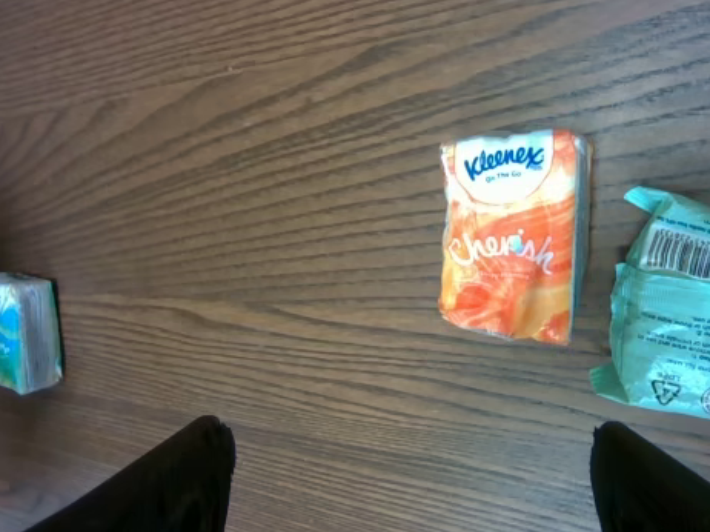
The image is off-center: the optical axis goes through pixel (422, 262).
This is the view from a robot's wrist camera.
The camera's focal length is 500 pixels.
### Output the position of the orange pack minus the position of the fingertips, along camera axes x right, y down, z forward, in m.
(0.033, -0.064, 0.079)

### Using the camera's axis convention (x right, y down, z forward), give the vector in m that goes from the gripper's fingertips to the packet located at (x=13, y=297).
(-0.264, -0.012, 0.223)

